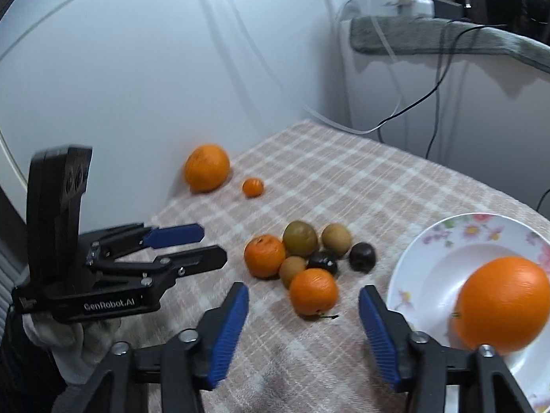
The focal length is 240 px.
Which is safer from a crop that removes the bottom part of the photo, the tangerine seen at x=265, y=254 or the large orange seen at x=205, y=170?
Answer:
The large orange
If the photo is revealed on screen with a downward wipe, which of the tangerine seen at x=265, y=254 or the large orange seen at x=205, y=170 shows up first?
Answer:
The large orange
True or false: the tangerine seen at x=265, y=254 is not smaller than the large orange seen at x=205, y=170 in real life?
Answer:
False
